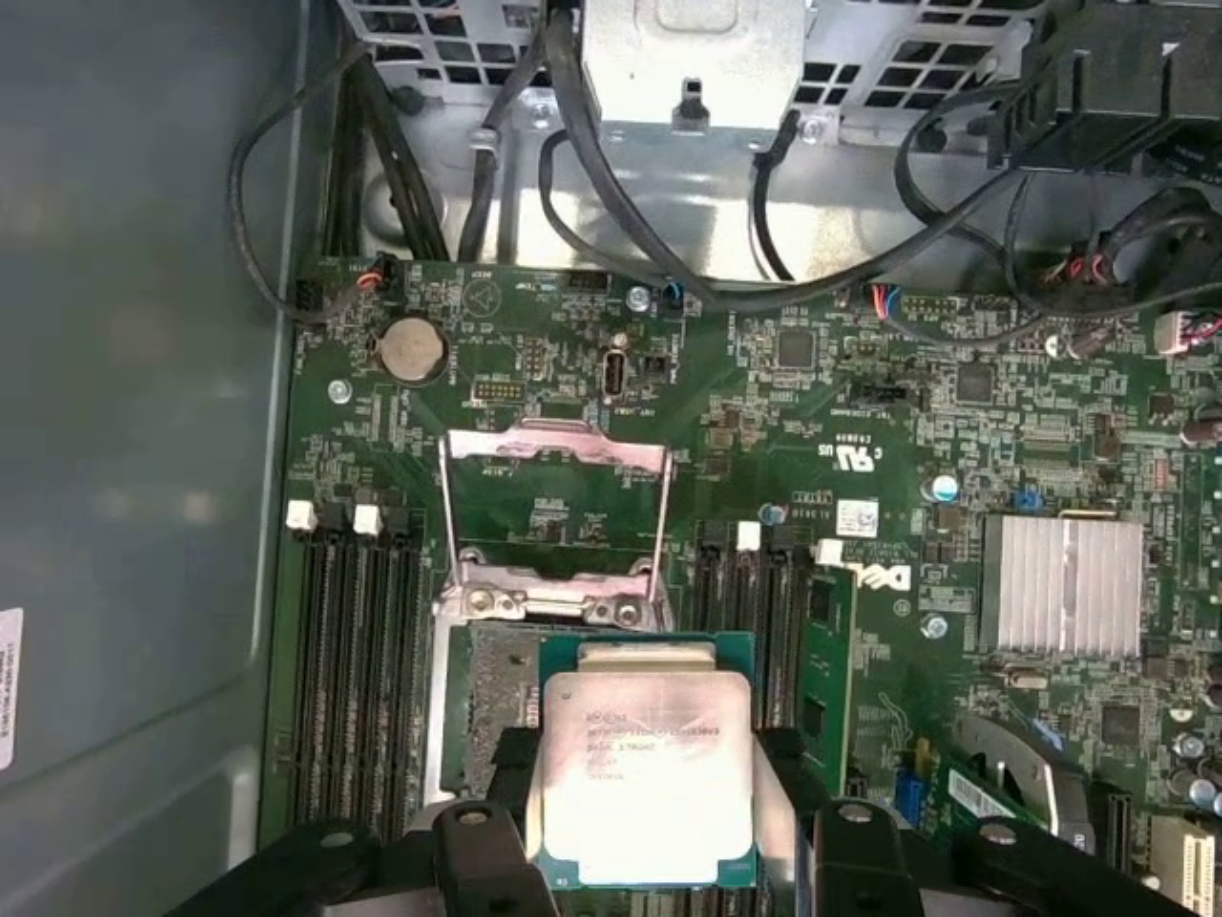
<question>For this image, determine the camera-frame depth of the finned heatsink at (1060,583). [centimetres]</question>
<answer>22.8 centimetres</answer>
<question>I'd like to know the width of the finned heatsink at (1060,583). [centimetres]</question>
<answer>4.6 centimetres</answer>
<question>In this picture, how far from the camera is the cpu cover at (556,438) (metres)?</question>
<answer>0.242 metres</answer>
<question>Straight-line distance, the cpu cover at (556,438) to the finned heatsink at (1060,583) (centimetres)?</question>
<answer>16.1 centimetres</answer>
